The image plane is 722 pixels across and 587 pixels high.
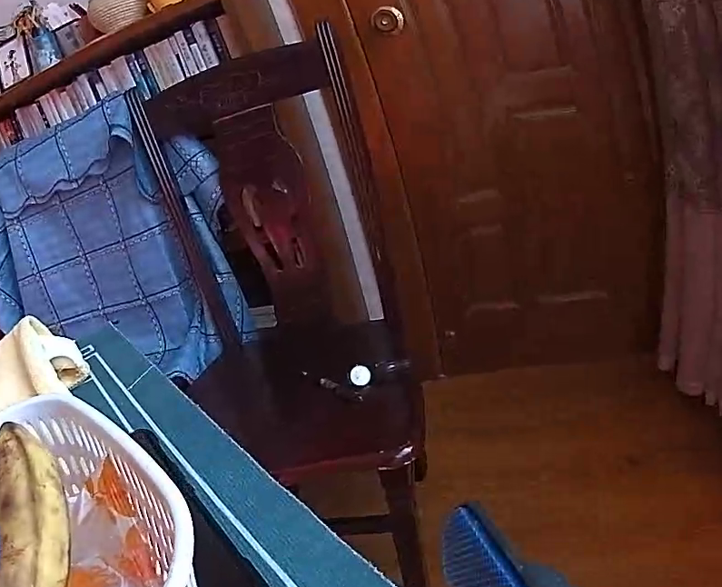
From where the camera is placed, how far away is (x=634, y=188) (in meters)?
1.255

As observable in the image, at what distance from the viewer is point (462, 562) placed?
0.100 m

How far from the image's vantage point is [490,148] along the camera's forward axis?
4.215 feet

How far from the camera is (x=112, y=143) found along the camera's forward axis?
3.187 ft

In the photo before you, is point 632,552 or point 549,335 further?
point 549,335

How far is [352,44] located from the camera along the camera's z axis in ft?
3.997

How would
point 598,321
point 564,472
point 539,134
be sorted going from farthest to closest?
point 598,321
point 539,134
point 564,472

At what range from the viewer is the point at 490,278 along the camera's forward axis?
1.428 meters

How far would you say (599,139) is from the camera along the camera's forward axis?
48.24 inches

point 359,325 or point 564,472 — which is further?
point 564,472

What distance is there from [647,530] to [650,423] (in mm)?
319

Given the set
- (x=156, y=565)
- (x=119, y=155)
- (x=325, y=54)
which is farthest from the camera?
(x=119, y=155)

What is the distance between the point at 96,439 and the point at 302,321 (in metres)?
0.916

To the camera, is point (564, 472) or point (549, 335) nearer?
point (564, 472)

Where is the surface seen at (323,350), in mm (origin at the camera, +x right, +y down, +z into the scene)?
(-65, 100, 986)

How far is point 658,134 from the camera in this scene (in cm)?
119.0

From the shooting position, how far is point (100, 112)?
966 mm

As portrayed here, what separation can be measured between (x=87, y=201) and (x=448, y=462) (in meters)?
0.989

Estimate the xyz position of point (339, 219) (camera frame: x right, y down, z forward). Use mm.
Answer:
(-50, -182, 1381)

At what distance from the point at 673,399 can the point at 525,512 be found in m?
0.519

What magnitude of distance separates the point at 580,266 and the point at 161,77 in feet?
3.606

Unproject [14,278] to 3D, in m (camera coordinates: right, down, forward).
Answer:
(-0.797, -0.051, 1.123)

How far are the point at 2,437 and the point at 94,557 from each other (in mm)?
60
